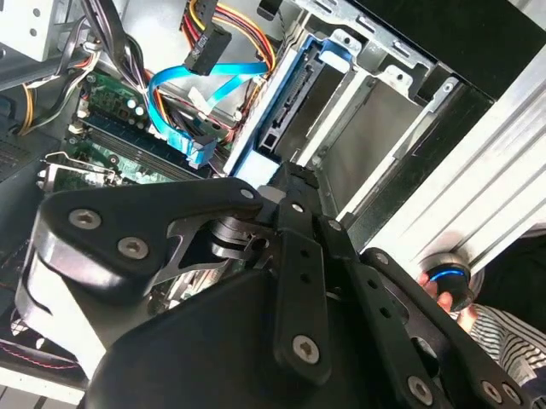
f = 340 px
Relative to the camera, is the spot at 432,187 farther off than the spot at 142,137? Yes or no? Yes.
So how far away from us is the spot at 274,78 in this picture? 0.197 m.
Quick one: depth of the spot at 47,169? 0.339 m.
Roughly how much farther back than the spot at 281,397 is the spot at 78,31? 0.178 m.
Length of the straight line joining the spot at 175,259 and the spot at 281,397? 0.050 m.
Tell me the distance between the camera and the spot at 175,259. 0.096 m.
